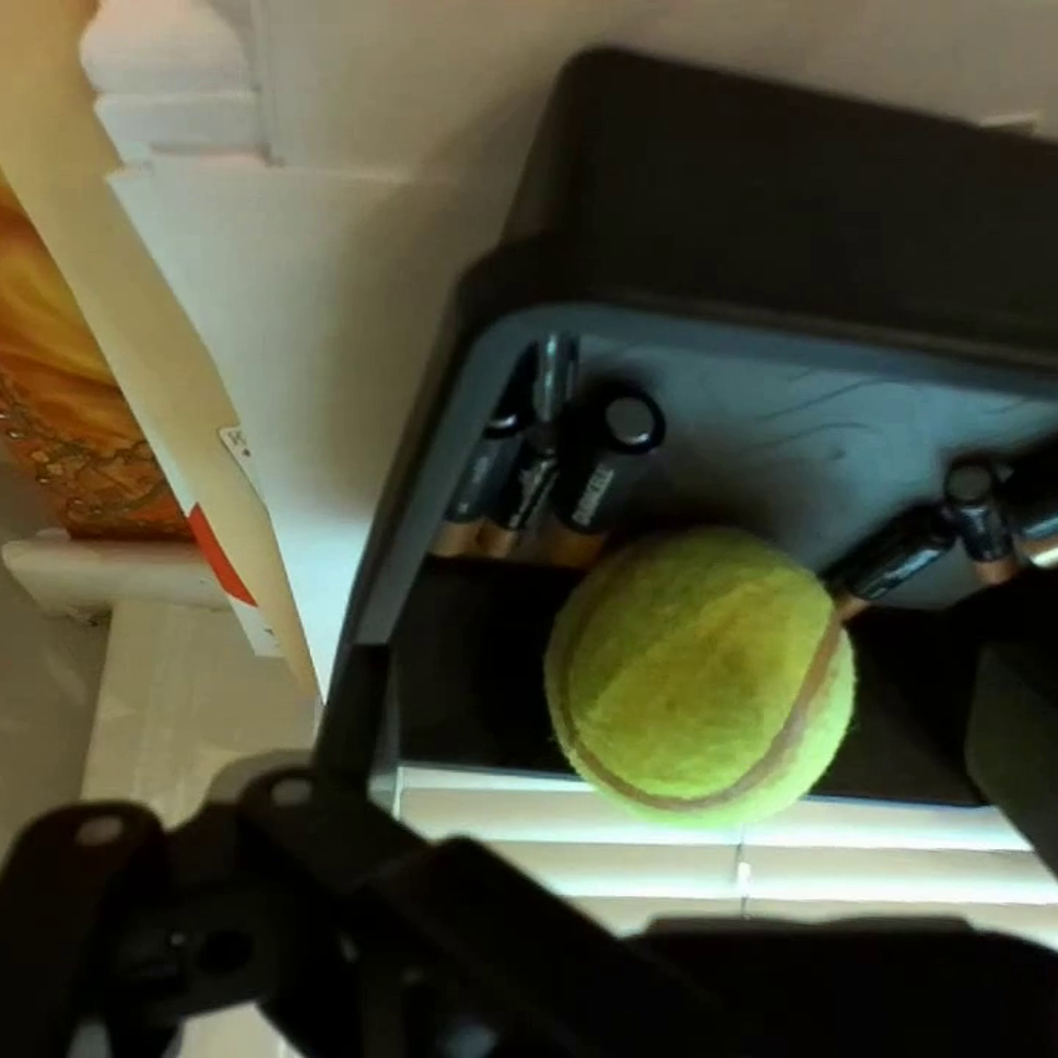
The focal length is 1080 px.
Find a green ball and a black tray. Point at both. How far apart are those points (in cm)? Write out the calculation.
Green ball: at (701, 676), depth ≈ 20.4 cm
Black tray: at (908, 249), depth ≈ 11.4 cm
Difference in the image plane ≈ 5.7 cm
Depth difference = 20.4 - 11.4 = 9.0 cm
Distance = sqrt(difference in the image plane^2 + depth difference^2) = sqrt(5.7^2 + 9.0^2) = 10.7 cm
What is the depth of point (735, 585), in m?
0.208
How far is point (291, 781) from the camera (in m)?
0.116
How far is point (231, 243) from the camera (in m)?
0.161
